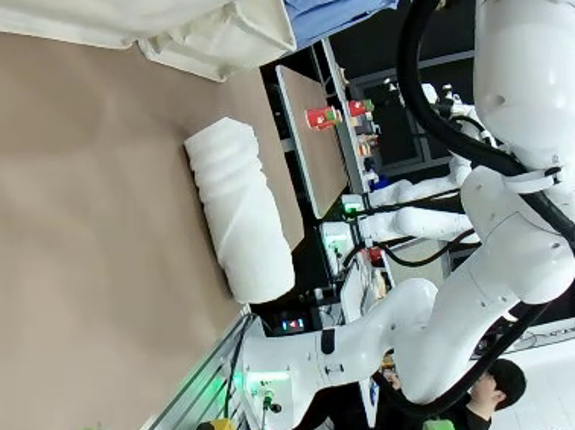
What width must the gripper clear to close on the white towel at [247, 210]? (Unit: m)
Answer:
approximately 0.082 m
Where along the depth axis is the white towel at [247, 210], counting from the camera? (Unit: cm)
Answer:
approximately 60.8 cm
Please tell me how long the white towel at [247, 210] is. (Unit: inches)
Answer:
approximately 8.1 in
